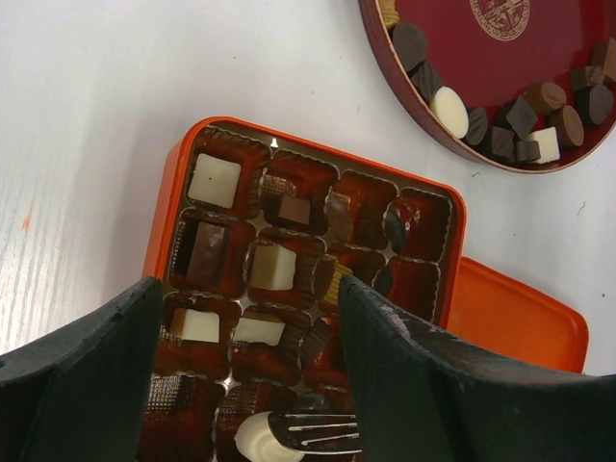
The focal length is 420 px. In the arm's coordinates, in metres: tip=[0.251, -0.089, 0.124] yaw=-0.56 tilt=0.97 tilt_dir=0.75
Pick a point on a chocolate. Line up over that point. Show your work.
Chocolate: pixel (410, 43)
Where the gripper would land: (196, 272)
Offset right in the image ≈ 0.153 m
Offset up in the image ≈ 0.156 m
Image right, in the arm's axes = (cos(yaw), sin(yaw)) = (cos(-0.56), sin(-0.56)) = (0.847, -0.531)
Image up, in the arm's axes = (-sin(yaw), cos(yaw)) = (0.531, 0.847)
Move = offset right × image right + offset up × image up = 0.153 × (0.847, -0.531) + 0.156 × (0.531, 0.847) = (0.212, 0.051) m
Target = tip + move = (0.251, -0.089) + (0.212, 0.051) = (0.463, -0.038) m
Distance to move = √(0.212² + 0.051²) = 0.218 m
Lined up before the move (within 0.02 m)? 0.218 ≥ 0.02, so no
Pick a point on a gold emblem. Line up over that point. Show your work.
Gold emblem: pixel (500, 23)
Where the gripper would land: (196, 272)
Offset right in the image ≈ 0.264 m
Offset up in the image ≈ 0.200 m
Image right, in the arm's axes = (cos(yaw), sin(yaw)) = (cos(-0.56), sin(-0.56)) = (0.847, -0.531)
Image up, in the arm's axes = (-sin(yaw), cos(yaw)) = (0.531, 0.847)
Move = offset right × image right + offset up × image up = 0.264 × (0.847, -0.531) + 0.200 × (0.531, 0.847) = (0.330, 0.029) m
Target = tip + move = (0.251, -0.089) + (0.330, 0.029) = (0.581, -0.060) m
Distance to move = √(0.330² + 0.029²) = 0.331 m
Lined up before the move (within 0.02 m)? 0.331 ≥ 0.02, so no
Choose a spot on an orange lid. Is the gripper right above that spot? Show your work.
Orange lid: pixel (506, 317)
Where the gripper would land: (196, 272)
Offset right in the image ≈ 0.271 m
Offset up in the image ≈ -0.047 m
Image right, in the arm's axes = (cos(yaw), sin(yaw)) = (cos(-0.56), sin(-0.56)) = (0.847, -0.531)
Image up, in the arm's axes = (-sin(yaw), cos(yaw)) = (0.531, 0.847)
Move = offset right × image right + offset up × image up = 0.271 × (0.847, -0.531) + (-0.047) × (0.531, 0.847) = (0.205, -0.184) m
Target = tip + move = (0.251, -0.089) + (0.205, -0.184) = (0.456, -0.273) m
Distance to move = √(0.205² + (-0.184)²) = 0.275 m
Lined up (within 0.02 m)? 0.275 ≥ 0.02, so no
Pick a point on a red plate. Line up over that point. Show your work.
Red plate: pixel (534, 43)
Where the gripper would land: (196, 272)
Offset right in the image ≈ 0.305 m
Offset up in the image ≈ 0.190 m
Image right, in the arm's axes = (cos(yaw), sin(yaw)) = (cos(-0.56), sin(-0.56)) = (0.847, -0.531)
Image up, in the arm's axes = (-sin(yaw), cos(yaw)) = (0.531, 0.847)
Move = offset right × image right + offset up × image up = 0.305 × (0.847, -0.531) + 0.190 × (0.531, 0.847) = (0.359, -0.001) m
Target = tip + move = (0.251, -0.089) + (0.359, -0.001) = (0.610, -0.090) m
Distance to move = √(0.359² + (-0.001)²) = 0.359 m
Lined up before the move (within 0.02 m)? 0.359 ≥ 0.02, so no
